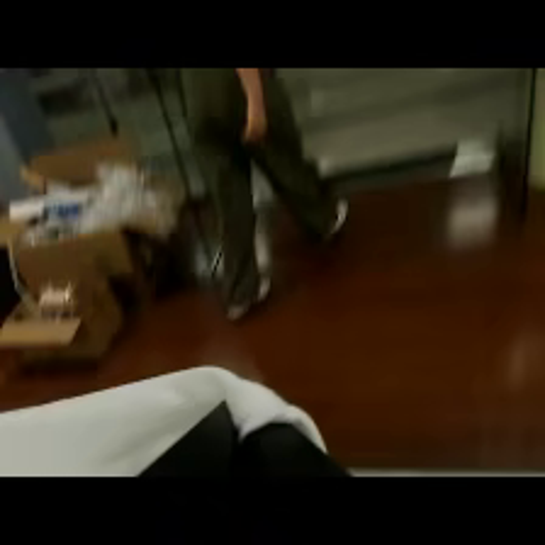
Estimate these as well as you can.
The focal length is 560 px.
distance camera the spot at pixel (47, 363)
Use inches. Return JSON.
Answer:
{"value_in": 40.4}
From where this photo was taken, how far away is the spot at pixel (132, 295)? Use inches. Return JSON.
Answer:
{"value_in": 43.4}
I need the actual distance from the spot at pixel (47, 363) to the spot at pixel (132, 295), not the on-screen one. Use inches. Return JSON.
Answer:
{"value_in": 8.1}
